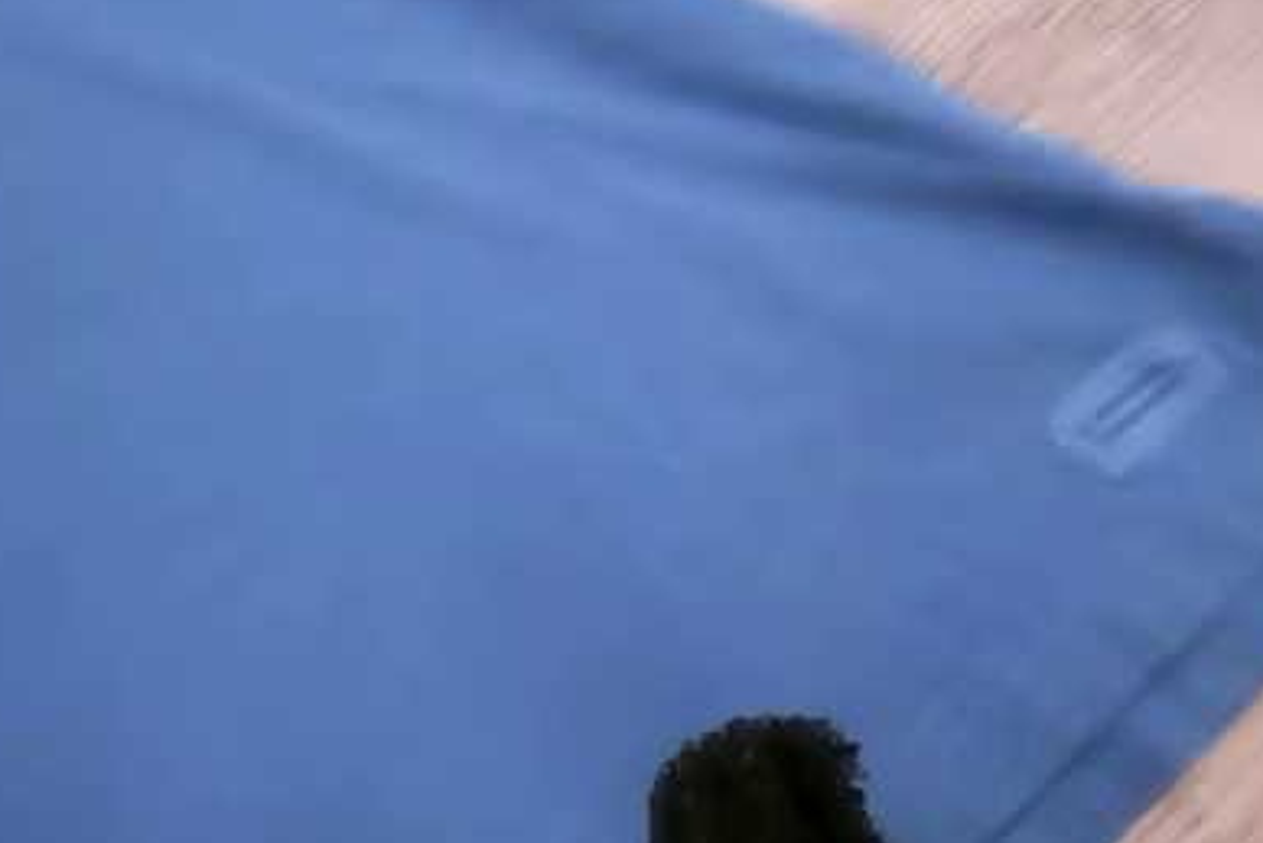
Could you tell me whether the small sewn label would fit into a gap 0.03 m wide? (Y/N)
Y.
the depth at the hem?
Close to 0.199 m.
